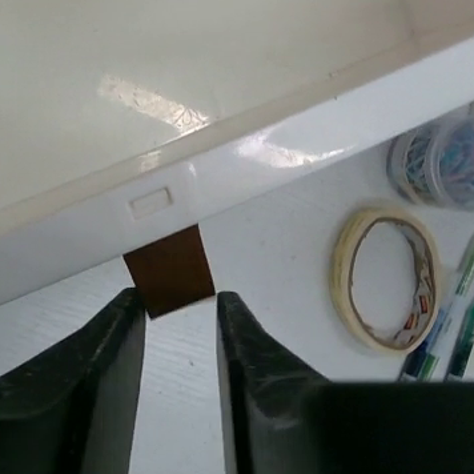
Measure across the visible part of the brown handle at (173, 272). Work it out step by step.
True size ≈ 1.9 cm
Opposite edges: (137, 288), (206, 259)
Size in pixels = √((206 − 137)² + (288 − 259)²) = 75 px
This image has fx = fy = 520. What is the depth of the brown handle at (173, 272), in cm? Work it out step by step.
Depth = focal length × true size ÷ size in pixels = 520 × 1.9 ÷ 75 = 13.2 cm
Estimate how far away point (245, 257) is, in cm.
35.3
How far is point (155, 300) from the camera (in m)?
0.137
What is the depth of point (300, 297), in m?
0.365
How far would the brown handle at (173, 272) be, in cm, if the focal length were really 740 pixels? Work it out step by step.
Depth = focal length × true size ÷ size in pixels = 740 × 1.9 ÷ 75 = 18.7 cm
